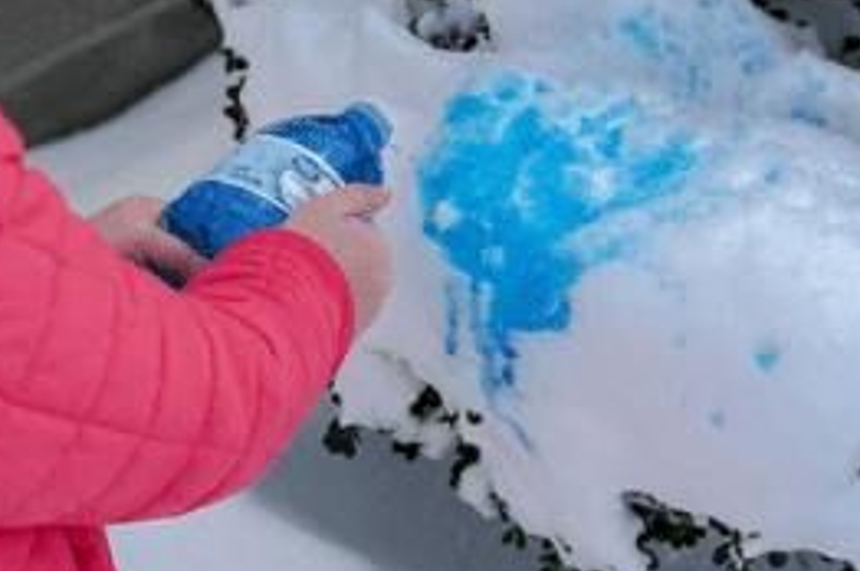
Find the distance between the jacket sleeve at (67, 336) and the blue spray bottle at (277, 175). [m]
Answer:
0.253 m
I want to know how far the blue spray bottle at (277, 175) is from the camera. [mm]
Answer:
1242 mm
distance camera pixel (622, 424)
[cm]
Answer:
148.0 cm
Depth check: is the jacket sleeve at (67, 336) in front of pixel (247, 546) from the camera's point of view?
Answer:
Yes
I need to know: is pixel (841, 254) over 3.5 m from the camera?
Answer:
No
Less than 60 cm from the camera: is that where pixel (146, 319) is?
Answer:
No
